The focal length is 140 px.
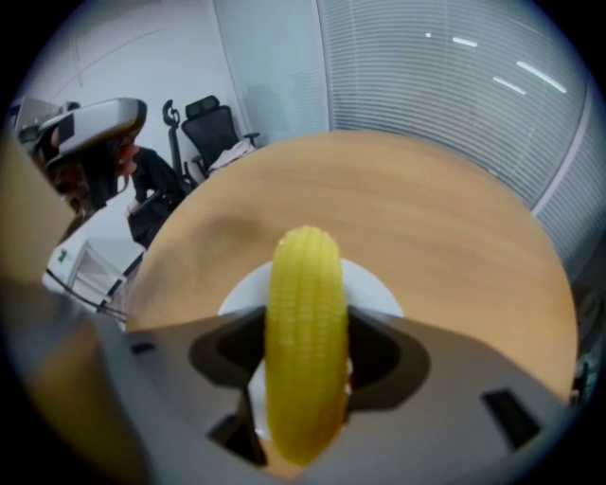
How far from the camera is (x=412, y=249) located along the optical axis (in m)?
0.138

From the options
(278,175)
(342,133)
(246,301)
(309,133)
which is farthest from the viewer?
(309,133)

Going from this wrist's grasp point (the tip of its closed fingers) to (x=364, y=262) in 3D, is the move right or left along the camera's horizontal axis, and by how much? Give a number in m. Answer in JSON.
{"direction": "right", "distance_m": 0.066}

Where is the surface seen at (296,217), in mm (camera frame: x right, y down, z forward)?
(-11, -29, 187)

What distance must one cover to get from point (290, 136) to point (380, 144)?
2.821 ft

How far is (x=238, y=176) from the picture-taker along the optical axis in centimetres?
29.9

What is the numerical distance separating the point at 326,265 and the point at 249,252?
4.17 inches

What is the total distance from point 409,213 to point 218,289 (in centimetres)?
25.5

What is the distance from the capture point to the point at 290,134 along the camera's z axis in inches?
37.13

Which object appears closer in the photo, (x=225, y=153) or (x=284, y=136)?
(x=284, y=136)

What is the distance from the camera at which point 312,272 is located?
8.4 cm

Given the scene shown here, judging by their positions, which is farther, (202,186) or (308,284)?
(202,186)

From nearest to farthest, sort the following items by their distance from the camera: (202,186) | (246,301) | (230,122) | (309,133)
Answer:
(246,301), (202,186), (309,133), (230,122)

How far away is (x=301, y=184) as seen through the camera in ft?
0.782

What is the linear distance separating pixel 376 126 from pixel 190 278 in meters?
0.832

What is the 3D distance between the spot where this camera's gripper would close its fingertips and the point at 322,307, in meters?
0.038

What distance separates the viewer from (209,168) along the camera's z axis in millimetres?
1115

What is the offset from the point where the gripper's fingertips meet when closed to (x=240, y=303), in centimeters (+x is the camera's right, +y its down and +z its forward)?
(-4.9, 0.3, 0.6)

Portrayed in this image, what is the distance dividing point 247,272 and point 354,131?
2.096 ft

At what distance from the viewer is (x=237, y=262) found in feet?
0.497

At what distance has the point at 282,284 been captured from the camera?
84mm

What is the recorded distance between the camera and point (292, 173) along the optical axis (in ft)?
0.882

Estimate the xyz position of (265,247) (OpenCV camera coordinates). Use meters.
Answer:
(-0.046, 0.010, 0.161)

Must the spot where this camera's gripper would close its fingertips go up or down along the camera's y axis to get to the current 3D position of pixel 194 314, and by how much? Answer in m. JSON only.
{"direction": "down", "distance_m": 0.025}

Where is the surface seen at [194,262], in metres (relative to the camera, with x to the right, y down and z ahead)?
(-0.143, 0.031, 0.157)

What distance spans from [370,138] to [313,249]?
0.514m
